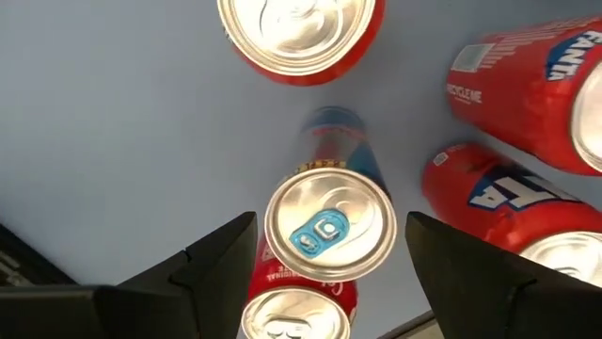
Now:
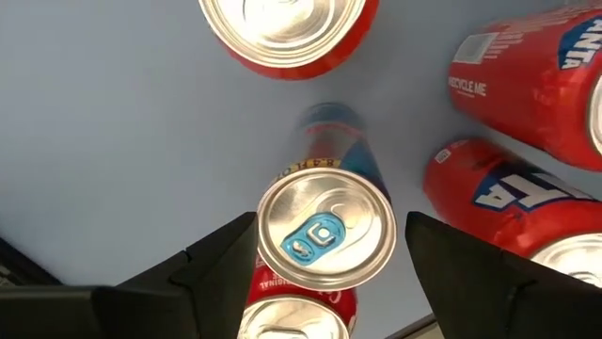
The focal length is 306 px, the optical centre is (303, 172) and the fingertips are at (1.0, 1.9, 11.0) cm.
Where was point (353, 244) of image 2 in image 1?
[356, 238]
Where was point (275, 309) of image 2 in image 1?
[281, 299]
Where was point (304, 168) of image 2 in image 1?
[312, 167]
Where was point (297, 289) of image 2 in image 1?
[302, 281]
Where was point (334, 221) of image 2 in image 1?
[339, 217]
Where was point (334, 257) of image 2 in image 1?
[338, 250]
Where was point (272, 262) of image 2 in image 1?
[280, 254]
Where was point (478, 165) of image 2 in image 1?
[473, 168]
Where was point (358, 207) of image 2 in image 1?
[362, 204]
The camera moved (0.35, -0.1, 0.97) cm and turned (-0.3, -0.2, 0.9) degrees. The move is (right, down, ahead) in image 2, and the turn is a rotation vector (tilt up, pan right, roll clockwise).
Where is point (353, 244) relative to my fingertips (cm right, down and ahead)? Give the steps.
In image 1: (356, 238)
Lens distortion: small
Without the rotation = (356, 238) rotated by (0.3, 0.2, -0.9) degrees = (358, 236)
Parallax in y = 236 - 244 = -8 px, too small to triangulate
Depth ≈ 11.3 cm
Right of the camera = (x - centre x) · depth / focal length = (353 - 303) · 11.3 / 306 = 1.8 cm
Down from the camera = (y - centre y) · depth / focal length = (244 - 172) · 11.3 / 306 = 2.7 cm
Offset = (right, down, depth) - fingertips = (1.8, 2.7, 11.3) - (1.0, 1.9, 11.0) = (0.8, 0.8, 0.3) cm
Would closing now pinch that exact spot? yes
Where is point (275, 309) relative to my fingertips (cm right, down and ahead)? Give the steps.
In image 1: (281, 299)
Lens distortion: small
Without the rotation = (281, 299) rotated by (0.3, 0.2, -0.9) degrees = (284, 297)
Parallax in y = 297 - 309 = -12 px
Pixels from centre = 297 - 172 = 125 px
Depth = (focal length · move down - pixels from centre · move ahead) / parallax = (306 · (-0.1) - 125 · 0.97) / (-12) = (-30.6 - 121.25) / (-12) = -151.85 / (-12) = 12.7 cm
Right of the camera = (x - centre x) · depth / focal length = (275 - 303) · 12.7 / 306 = -1.2 cm
Down from the camera = (y - centre y) · depth / focal length = (309 - 172) · 12.7 / 306 = 5.7 cm
Offset = (right, down, depth) - fingertips = (-1.2, 5.7, 12.7) - (1.0, 1.9, 11.0) = (-2.2, 3.8, 1.7) cm
Would closing now pinch that exact spot? no
